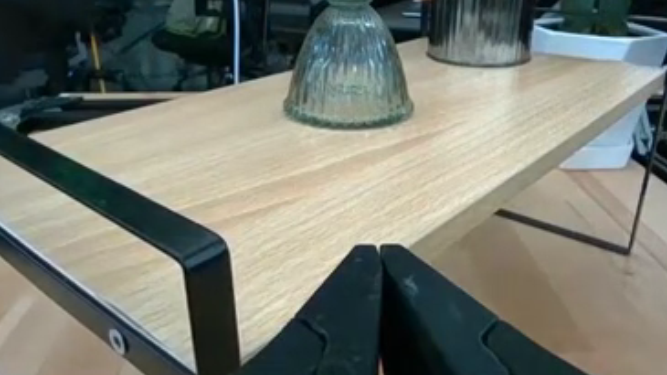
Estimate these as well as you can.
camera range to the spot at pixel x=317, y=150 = 25.2 centimeters.
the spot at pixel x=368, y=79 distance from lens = 27.8 centimeters.
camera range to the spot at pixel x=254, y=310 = 14.8 centimeters.
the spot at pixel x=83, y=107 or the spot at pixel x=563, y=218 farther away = The spot at pixel x=83, y=107.
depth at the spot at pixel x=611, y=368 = 35.1 centimeters.
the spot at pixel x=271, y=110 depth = 30.6 centimeters.
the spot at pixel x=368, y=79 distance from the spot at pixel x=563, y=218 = 32.4 centimeters.
